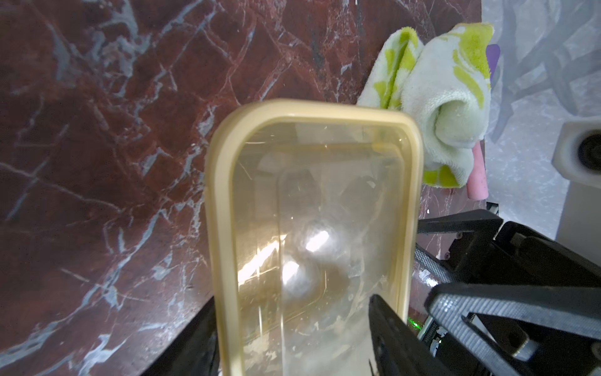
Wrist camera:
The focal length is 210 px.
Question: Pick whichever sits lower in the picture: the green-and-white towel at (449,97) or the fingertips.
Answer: The fingertips.

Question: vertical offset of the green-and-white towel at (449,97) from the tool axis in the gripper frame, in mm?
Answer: 74 up

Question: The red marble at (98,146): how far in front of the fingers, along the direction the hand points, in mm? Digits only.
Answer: 35

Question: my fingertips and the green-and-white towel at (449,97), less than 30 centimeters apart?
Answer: Yes.

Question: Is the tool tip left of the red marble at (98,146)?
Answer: No.

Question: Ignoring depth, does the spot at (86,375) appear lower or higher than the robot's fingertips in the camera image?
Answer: Lower.

